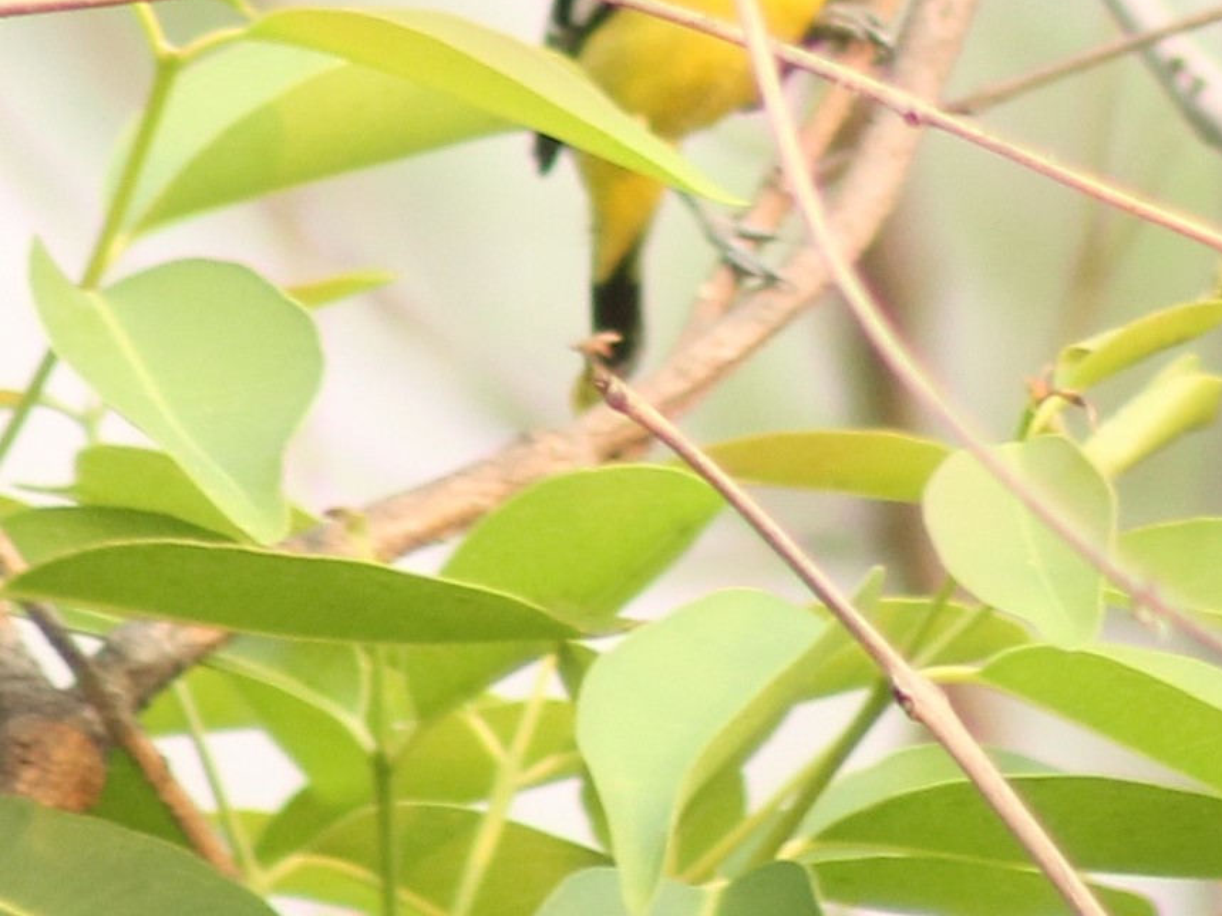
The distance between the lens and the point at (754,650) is 21.4 in.
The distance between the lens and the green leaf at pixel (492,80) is 21.3 in.
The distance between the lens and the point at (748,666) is 21.3 in.
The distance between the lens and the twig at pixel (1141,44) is 25.6 in.
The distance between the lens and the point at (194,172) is 23.6 in.
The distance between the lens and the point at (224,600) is 21.0 in.
